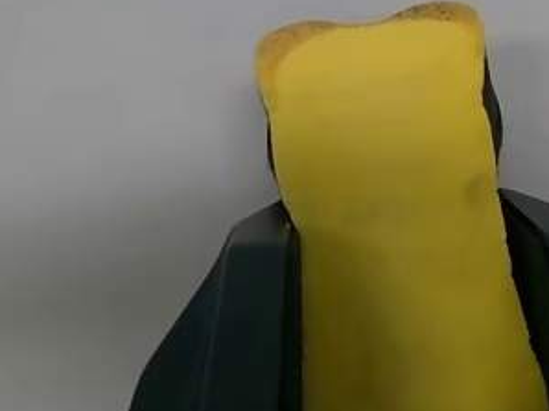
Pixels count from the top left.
Question: Is point (347, 410) or point (116, 129) the nearer one?
Answer: point (347, 410)

Question: What is the distance between the camera and point (498, 275)?
Answer: around 0.081 m

Question: closest to cam between point (546, 140) and the eraser at (400, 271)?
Answer: the eraser at (400, 271)

Question: Let me know the depth of point (199, 43).
Answer: around 0.144 m

Question: I need to know: is point (387, 168) over 0.04 m from the camera?
Answer: yes

Question: How much is the distance from point (347, 410) to point (498, 275)?
Answer: around 0.022 m

